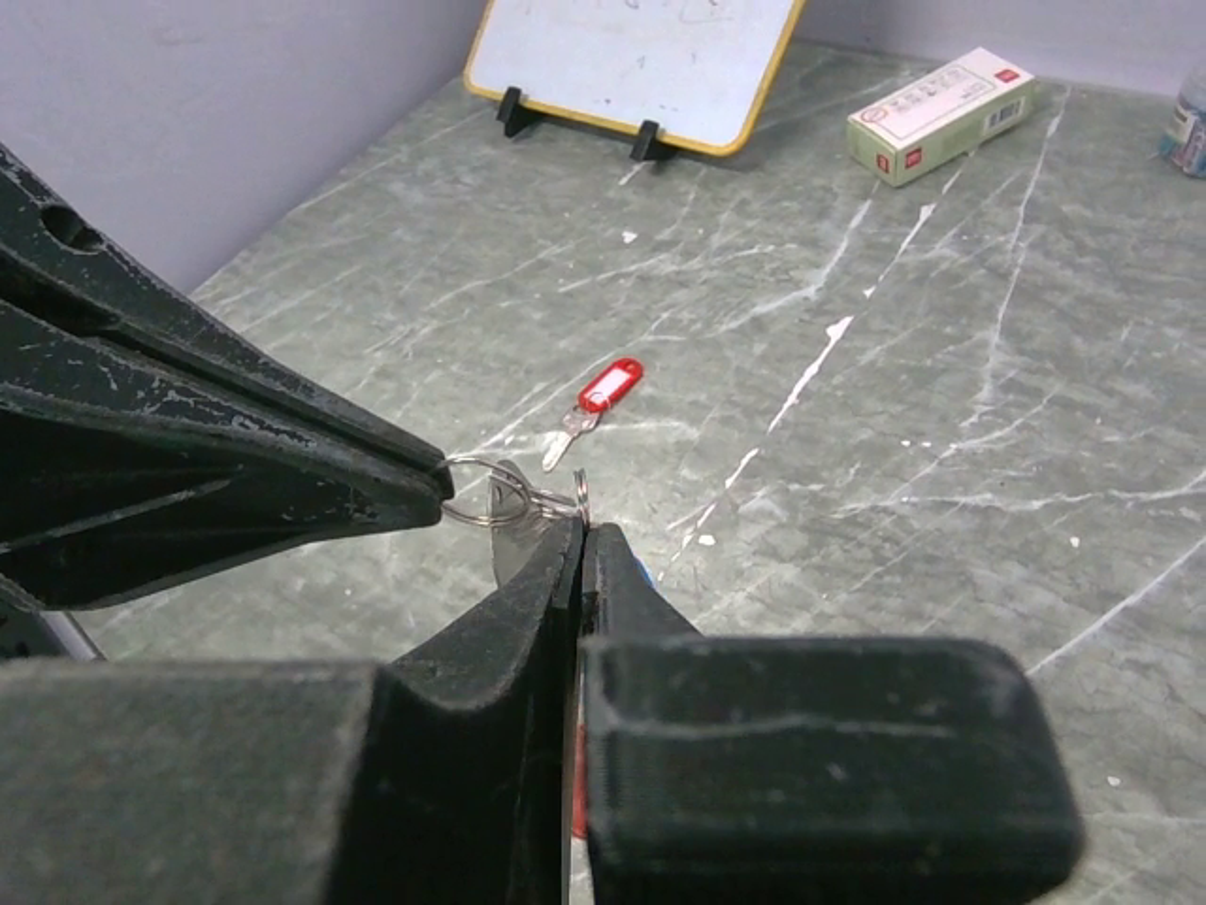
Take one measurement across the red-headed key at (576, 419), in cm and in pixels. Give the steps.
Real size: about 8.2 cm
Edges: (546, 452), (633, 361)
Size in pixels = sqrt((633 - 546)^2 + (452 - 361)^2) = 126 px
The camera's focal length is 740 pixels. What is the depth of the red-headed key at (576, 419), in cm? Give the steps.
Distance from the camera = focal length * real size / size in pixels = 740 * 8.2 / 126 = 48.2 cm
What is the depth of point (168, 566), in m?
0.152
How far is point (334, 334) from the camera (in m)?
0.562
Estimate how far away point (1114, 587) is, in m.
0.338
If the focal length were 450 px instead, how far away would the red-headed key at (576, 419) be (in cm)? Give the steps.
Distance from the camera = focal length * real size / size in pixels = 450 * 8.2 / 126 = 29.3 cm
